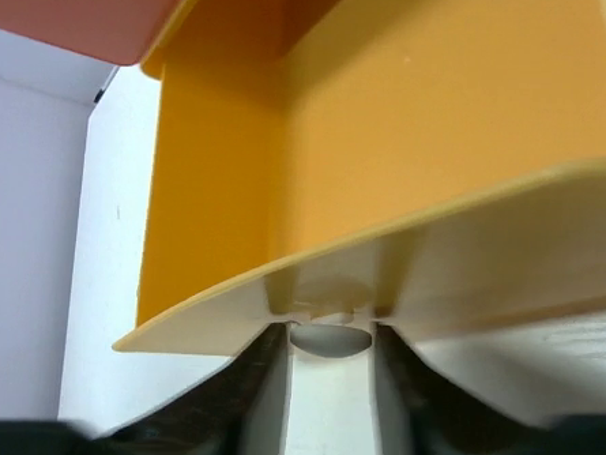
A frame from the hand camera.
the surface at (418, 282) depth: 112 millimetres.
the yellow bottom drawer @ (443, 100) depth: 177 millimetres.
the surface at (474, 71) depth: 168 millimetres.
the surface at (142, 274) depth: 207 millimetres.
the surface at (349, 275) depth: 110 millimetres.
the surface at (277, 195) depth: 253 millimetres.
